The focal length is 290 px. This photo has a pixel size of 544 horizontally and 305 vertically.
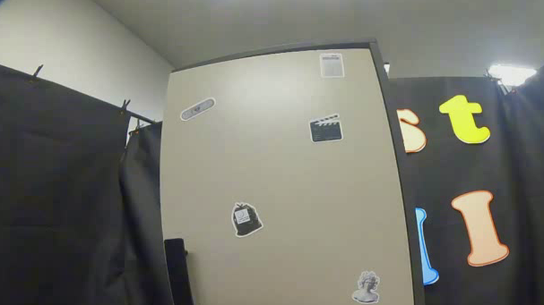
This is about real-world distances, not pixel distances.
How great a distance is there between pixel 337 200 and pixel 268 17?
7.772 ft

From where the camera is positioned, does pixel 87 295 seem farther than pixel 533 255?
Yes

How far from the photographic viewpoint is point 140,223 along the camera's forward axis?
105.2cm

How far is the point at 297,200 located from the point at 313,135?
11.3 centimetres

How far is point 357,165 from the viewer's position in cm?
39.9

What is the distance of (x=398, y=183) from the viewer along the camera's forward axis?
15.13 inches

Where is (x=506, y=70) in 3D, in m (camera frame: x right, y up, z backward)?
(1.246, 0.660, -1.172)

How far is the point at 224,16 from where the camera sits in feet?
7.409

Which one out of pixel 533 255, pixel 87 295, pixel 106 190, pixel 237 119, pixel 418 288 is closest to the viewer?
pixel 418 288

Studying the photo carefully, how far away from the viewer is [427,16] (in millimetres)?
1876

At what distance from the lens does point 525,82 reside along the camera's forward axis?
89.1 centimetres

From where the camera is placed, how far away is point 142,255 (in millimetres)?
988

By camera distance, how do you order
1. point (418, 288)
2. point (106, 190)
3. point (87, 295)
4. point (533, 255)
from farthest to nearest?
point (106, 190) > point (87, 295) > point (533, 255) > point (418, 288)

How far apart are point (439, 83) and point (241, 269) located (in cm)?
137.6

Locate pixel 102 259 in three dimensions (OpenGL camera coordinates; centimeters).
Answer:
(-73.9, -43.5, -97.4)

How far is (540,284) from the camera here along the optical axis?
0.546m

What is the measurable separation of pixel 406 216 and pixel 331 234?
0.377 ft

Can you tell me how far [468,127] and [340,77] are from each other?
3.069 ft

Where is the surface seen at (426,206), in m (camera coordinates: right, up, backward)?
(0.544, -0.197, -0.894)

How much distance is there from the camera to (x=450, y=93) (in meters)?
1.189

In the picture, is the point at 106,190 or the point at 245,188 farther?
the point at 106,190
